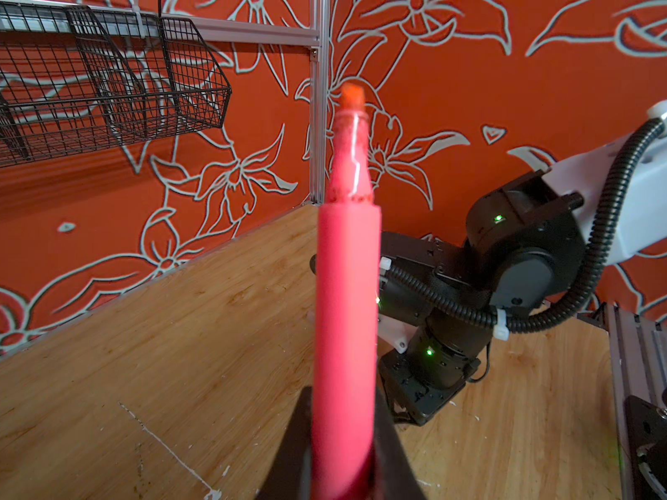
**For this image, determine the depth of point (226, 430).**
13.7 in

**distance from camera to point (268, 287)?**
21.5 in

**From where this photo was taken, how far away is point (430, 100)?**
23.4 in

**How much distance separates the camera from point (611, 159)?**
6.7 in

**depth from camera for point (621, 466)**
13.2 in

